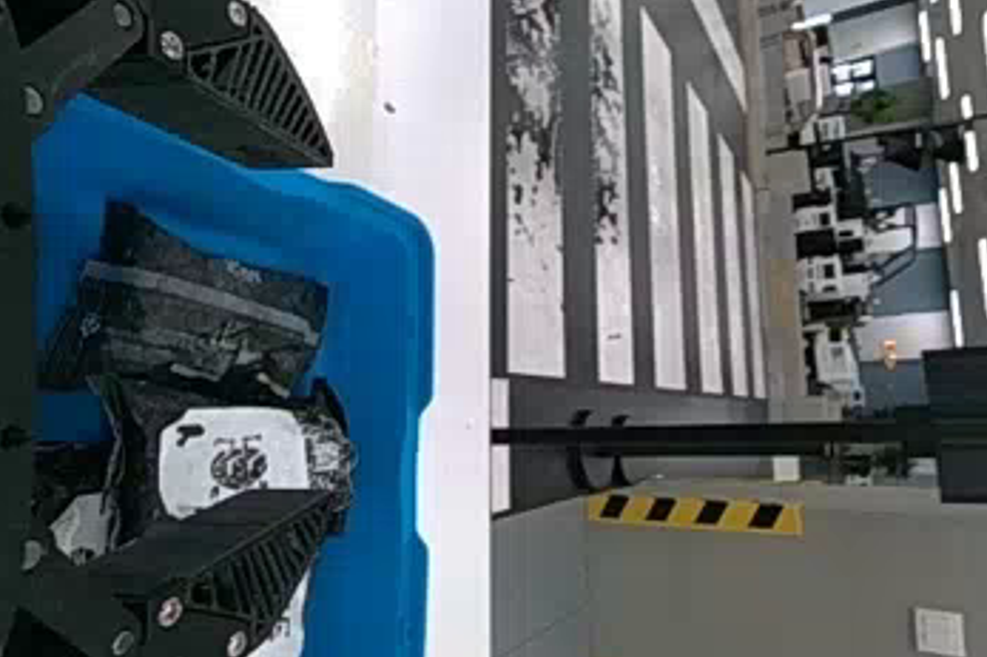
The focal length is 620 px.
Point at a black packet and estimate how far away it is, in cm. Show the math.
Pixel: (186, 317)
Endpoints: (77, 291), (297, 383)
Span in pixels = √((297 − 77)² + (383 − 291)²) = 238 px
Actual span ≈ 11.5 cm
Distance from the camera = focal length × actual span / span in pixels = 620 × 11.5 / 238 = 30.0 cm
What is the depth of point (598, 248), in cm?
278.0
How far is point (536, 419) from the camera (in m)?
2.149
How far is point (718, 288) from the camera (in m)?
4.763
